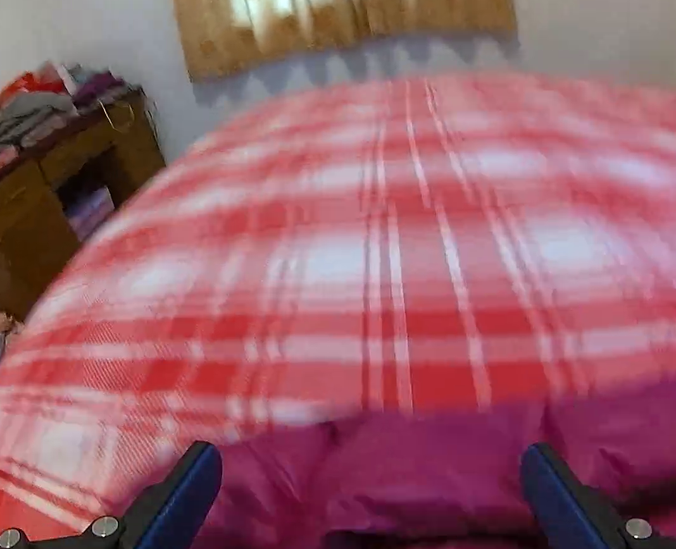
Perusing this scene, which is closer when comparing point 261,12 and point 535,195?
point 535,195

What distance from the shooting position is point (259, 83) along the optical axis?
1693mm

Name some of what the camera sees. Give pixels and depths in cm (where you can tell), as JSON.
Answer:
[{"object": "magenta puffy jacket", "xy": [430, 531], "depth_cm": 10.7}, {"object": "brown wooden cabinet", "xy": [43, 202]}]

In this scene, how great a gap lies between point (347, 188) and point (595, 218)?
8.49 inches

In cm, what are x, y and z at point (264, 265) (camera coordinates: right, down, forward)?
(-5.2, -0.7, 27.4)

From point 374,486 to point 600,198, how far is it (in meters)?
0.288

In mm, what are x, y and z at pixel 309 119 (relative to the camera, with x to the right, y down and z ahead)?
(-52, -275, 650)

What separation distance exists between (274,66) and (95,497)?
1.863 m

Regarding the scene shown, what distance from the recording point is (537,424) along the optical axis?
5.28 inches

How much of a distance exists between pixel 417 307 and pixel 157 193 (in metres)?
0.456

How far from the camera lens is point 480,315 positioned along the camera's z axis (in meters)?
0.194

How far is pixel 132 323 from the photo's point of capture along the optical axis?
10.00 inches

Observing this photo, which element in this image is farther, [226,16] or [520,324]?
[226,16]

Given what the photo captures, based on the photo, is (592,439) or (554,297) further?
(554,297)

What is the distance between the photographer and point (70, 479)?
0.501ft

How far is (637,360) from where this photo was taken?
0.145 m

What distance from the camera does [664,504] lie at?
8.8 cm

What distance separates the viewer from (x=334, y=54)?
1.584 meters
